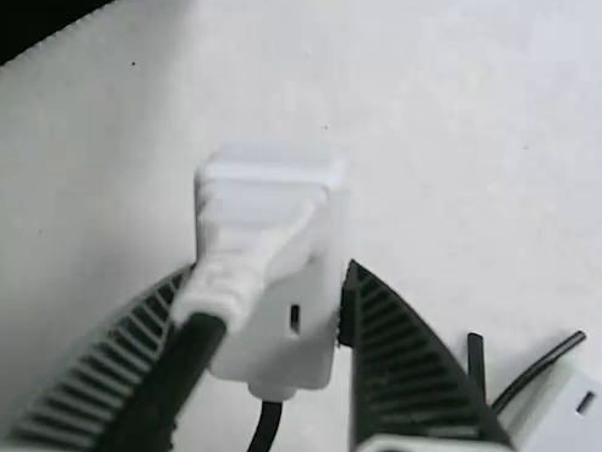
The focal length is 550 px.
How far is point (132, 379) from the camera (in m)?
0.093
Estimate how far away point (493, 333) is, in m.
0.188
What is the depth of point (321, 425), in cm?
19.1
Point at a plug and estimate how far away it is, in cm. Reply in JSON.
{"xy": [271, 203], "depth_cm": 10.9}
